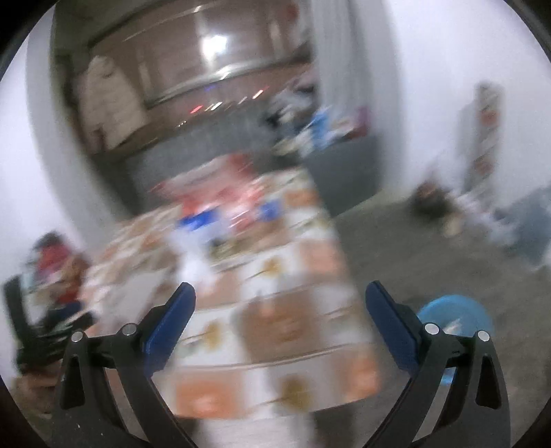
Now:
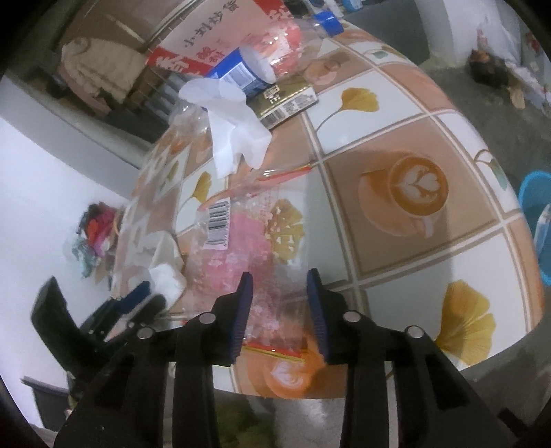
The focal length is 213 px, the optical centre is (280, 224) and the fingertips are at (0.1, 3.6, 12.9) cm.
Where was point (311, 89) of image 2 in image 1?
[250, 252]
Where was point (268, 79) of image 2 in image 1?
[224, 238]
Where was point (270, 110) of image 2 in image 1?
[220, 261]
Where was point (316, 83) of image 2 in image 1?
[256, 244]
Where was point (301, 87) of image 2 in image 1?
[245, 248]
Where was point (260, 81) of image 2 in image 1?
[219, 238]
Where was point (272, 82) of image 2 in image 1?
[226, 240]
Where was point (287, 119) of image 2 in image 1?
[230, 268]
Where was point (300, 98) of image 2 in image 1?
[241, 257]
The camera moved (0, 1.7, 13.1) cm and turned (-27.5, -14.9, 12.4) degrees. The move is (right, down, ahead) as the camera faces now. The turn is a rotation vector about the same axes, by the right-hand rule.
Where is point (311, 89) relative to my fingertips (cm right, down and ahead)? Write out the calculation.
In image 1: (250, 252)
Lens distortion: too large to triangulate
Depth by eye ≈ 16.9 cm
Right of the camera ≈ 2.9 cm
Down from the camera ≈ -12.7 cm
From the fingertips = (right, down, depth) − fingertips = (2.9, -12.7, 16.9) − (0.1, 3.6, 12.9) = (2.8, -16.3, 4.0) cm
Would the fingertips close on that exact spot? no
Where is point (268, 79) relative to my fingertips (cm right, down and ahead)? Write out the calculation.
In image 1: (224, 238)
Lens distortion: too large to triangulate
Depth by eye ≈ 20.4 cm
Right of the camera ≈ -1.4 cm
Down from the camera ≈ -16.8 cm
From the fingertips = (right, down, depth) − fingertips = (-1.4, -16.8, 20.4) − (0.1, 3.6, 12.9) = (-1.5, -20.4, 7.5) cm
Would the fingertips close on that exact spot? no
